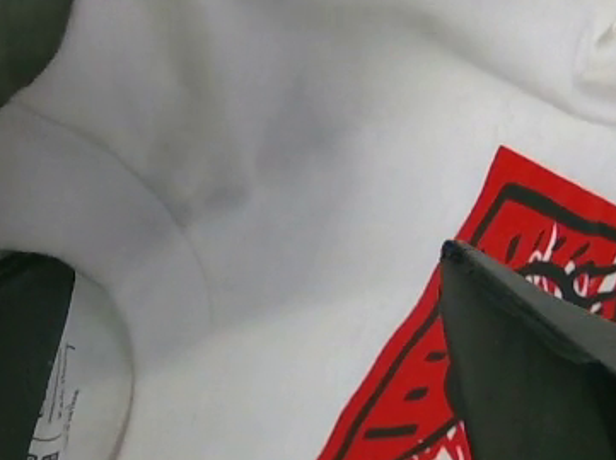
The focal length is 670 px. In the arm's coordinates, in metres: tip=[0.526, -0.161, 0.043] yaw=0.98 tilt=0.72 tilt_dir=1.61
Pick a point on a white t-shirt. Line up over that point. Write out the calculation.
White t-shirt: pixel (422, 5)
Going straight down, the gripper lands at: (197, 206)
Offset right in the picture ≈ 0.064 m
Offset up in the picture ≈ 0.043 m
Picture right, in the arm's axes = (cos(yaw), sin(yaw)) = (cos(0.98), sin(0.98)) = (0.557, 0.830)
Picture up, in the arm's axes = (-sin(yaw), cos(yaw)) = (-0.830, 0.557)
Move = offset right × picture right + offset up × picture up = 0.064 × (0.557, 0.830) + 0.043 × (-0.830, 0.557) = (0.000, 0.077) m
Target = tip + move = (0.526, -0.161) + (0.000, 0.077) = (0.526, -0.084) m
Distance to move = √(0.000² + 0.077²) = 0.077 m
Already lined up (within 0.02 m)? 0.077 ≥ 0.02, so no
